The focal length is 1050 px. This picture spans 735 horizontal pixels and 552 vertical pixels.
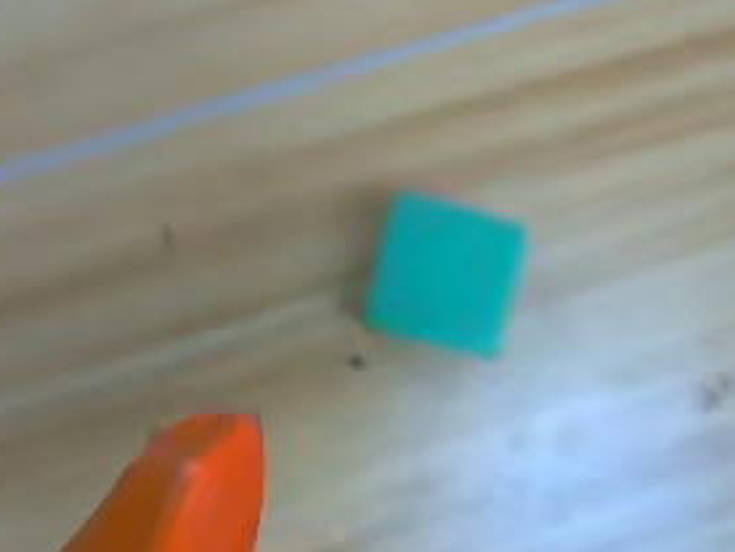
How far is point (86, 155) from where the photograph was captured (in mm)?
340

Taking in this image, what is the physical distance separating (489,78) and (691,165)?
0.073m

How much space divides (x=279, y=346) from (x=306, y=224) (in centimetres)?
4.0

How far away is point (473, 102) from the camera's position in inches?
13.49

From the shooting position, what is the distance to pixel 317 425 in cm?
33.9

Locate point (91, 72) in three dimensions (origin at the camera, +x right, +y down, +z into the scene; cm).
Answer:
(-8.3, -6.1, 34.1)

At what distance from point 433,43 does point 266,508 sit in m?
0.158

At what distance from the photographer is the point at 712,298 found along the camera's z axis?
0.342 metres

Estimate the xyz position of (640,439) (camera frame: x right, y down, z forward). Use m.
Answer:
(0.092, 0.055, 0.341)

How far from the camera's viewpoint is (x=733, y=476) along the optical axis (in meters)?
0.341

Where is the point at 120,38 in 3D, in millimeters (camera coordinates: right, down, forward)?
(-74, -72, 341)

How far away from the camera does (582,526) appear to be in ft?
1.114

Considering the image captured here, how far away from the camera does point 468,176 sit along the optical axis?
342 mm

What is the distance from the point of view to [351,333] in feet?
1.116

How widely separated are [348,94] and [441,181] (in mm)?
40

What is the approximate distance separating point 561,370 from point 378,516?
0.077 meters

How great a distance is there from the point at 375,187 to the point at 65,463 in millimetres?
130

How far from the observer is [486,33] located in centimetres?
34.3
